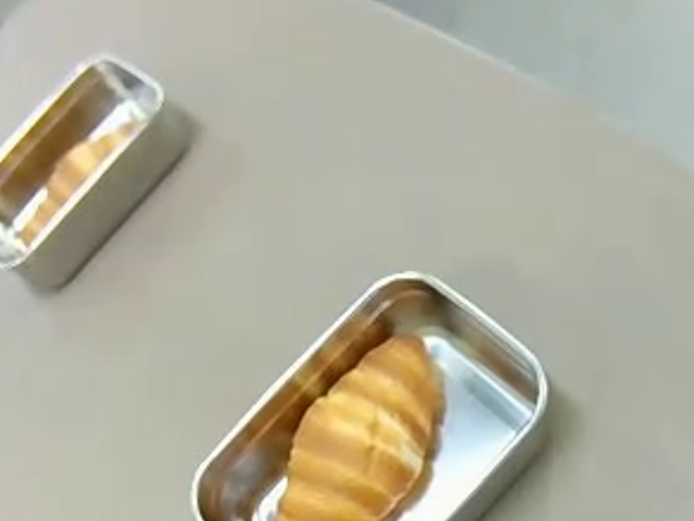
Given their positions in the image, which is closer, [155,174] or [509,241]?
[509,241]

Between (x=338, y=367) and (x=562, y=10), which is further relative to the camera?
(x=562, y=10)

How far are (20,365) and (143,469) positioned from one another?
16.7cm

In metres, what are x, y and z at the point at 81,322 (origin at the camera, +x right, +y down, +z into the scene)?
(-0.201, 0.043, 0.632)

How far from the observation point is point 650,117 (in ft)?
5.374

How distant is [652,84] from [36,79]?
1.269 metres

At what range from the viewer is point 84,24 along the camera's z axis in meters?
0.856

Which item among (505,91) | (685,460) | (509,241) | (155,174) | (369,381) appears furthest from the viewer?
(155,174)

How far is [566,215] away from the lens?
51.5 cm

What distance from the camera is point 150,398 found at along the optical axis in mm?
568

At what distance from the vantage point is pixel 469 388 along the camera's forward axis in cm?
48.0

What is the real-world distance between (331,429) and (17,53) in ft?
2.127

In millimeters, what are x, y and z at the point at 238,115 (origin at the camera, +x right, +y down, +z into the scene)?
(-86, -116, 677)

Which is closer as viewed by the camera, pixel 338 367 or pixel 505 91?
pixel 338 367

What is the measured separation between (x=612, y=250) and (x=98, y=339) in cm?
36.6

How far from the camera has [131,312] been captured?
0.615 meters

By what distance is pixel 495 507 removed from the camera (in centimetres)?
43.8

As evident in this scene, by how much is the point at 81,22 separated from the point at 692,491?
742mm

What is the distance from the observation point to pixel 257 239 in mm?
602

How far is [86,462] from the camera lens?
56.4 cm

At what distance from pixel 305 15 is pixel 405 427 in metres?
0.400

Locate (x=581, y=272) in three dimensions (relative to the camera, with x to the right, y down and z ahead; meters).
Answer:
(0.136, 0.005, 0.491)

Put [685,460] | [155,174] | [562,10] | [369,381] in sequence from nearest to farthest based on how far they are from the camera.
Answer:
[685,460]
[369,381]
[155,174]
[562,10]
